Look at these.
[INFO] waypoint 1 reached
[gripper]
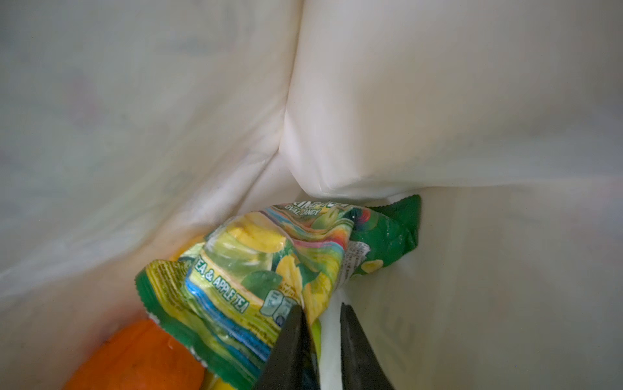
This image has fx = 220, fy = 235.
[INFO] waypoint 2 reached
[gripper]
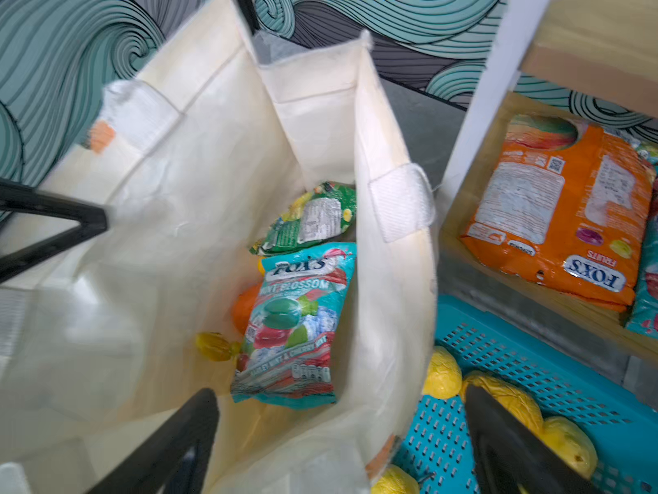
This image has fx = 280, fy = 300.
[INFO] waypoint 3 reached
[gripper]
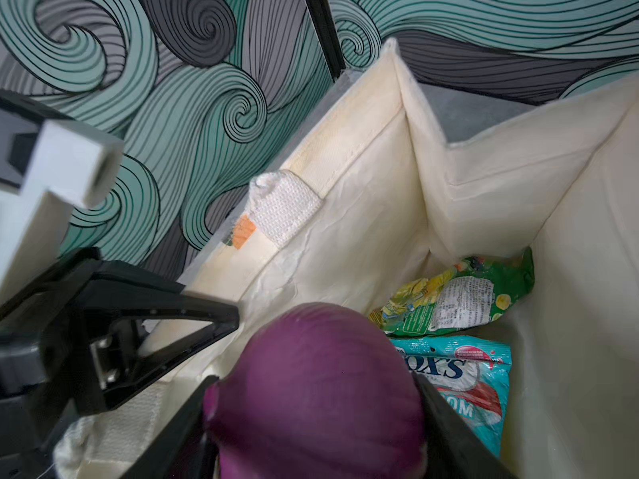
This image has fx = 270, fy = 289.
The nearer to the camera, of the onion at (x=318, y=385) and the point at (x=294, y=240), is the onion at (x=318, y=385).
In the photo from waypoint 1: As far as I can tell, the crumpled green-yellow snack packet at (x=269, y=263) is 98 millimeters from the camera.
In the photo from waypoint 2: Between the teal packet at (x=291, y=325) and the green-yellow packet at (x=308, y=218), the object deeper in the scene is the green-yellow packet.
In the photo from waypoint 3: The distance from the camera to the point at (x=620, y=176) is 108 millimeters.
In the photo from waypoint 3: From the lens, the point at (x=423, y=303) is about 260 millimeters away.
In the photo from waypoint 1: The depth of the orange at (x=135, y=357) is 123 millimeters.
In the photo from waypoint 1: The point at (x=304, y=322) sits 80 millimeters from the camera.
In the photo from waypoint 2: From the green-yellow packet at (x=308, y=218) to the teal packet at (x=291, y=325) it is 115 millimeters.
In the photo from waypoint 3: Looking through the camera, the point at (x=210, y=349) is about 180 millimeters away.
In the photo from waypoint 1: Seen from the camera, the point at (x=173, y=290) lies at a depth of 96 millimeters.
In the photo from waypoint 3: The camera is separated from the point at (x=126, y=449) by 156 millimeters.
